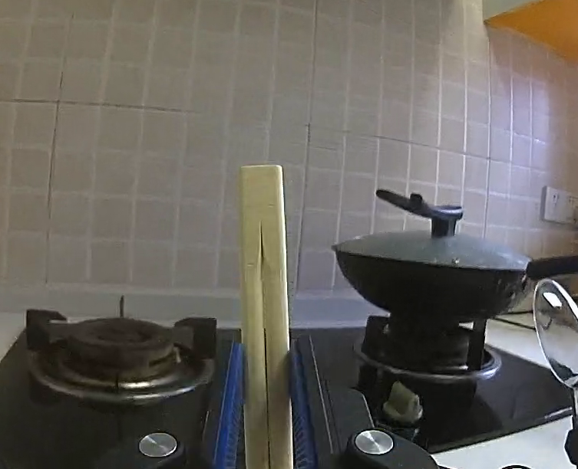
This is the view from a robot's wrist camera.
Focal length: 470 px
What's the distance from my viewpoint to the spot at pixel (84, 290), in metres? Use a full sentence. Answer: The range from the camera to the spot at pixel (84, 290) is 0.749 m.
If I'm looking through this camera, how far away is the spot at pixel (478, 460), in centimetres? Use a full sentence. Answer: The spot at pixel (478, 460) is at a depth of 36.1 cm.
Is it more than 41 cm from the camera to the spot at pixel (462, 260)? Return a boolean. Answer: true
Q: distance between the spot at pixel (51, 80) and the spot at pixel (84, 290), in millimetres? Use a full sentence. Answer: The vector from the spot at pixel (51, 80) to the spot at pixel (84, 290) has a length of 367 mm.
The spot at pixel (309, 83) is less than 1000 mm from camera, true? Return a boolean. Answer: true
